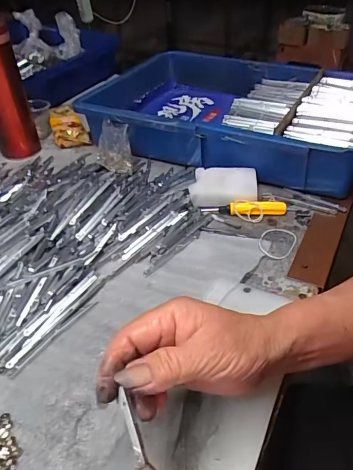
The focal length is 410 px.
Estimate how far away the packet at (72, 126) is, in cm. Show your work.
Opposite edges: (64, 105), (74, 147)
Physical span ~ 7.3 cm
Apparent span = sqrt((74 - 64)**2 + (147 - 105)**2) = 43 px
Distance from the camera = focal length * physical span / apparent span = 410 * 7.3 / 43 = 69.6 cm
